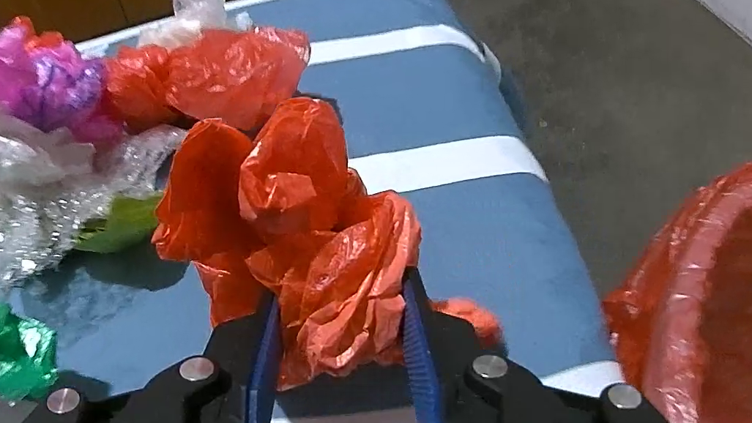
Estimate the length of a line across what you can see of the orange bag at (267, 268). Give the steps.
Physical span: about 5.7 cm
Edges: (212, 313), (365, 190)
Span in pixels = sqrt((365 - 212)^2 + (313 - 190)^2) = 196 px
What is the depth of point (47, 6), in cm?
151.1
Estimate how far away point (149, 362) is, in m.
0.169
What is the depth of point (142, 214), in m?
0.194
